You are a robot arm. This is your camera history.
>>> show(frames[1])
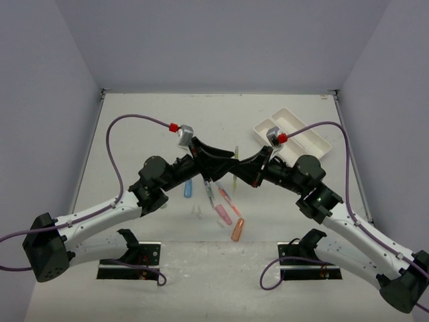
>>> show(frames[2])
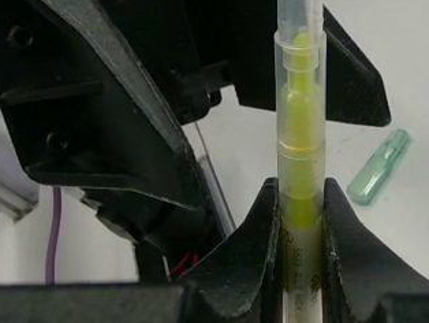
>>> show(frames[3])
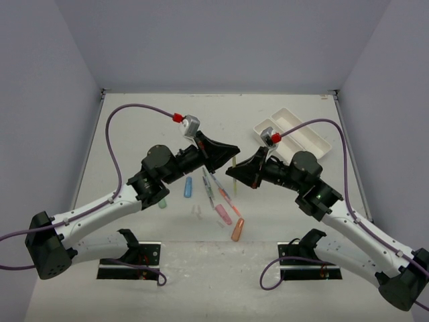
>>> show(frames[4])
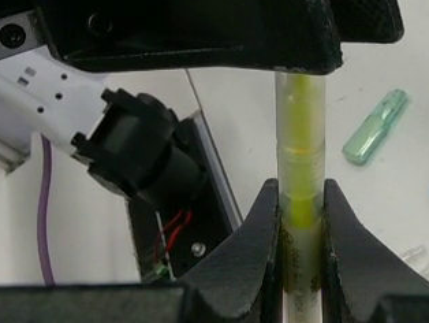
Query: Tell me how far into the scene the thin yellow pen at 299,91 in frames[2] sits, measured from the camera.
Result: Roughly 3.8 inches.
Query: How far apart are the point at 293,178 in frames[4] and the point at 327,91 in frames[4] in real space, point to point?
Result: About 18.6 inches apart.
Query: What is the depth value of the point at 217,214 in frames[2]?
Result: Maybe 24.2 inches.
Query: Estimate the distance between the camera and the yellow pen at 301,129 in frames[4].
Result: It's 4.0 inches away.
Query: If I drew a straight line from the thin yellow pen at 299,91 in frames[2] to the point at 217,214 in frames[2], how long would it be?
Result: About 20.6 inches apart.
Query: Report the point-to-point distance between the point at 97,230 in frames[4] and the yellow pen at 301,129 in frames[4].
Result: 23.0 inches
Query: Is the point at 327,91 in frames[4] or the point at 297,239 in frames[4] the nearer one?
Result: Looks like the point at 297,239 in frames[4].
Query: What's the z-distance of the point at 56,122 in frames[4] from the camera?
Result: Roughly 19.2 inches.
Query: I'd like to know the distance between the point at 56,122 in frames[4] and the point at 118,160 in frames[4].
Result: Looks like 2.4 inches.
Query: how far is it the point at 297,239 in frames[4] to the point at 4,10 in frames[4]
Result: Roughly 3.5 inches.
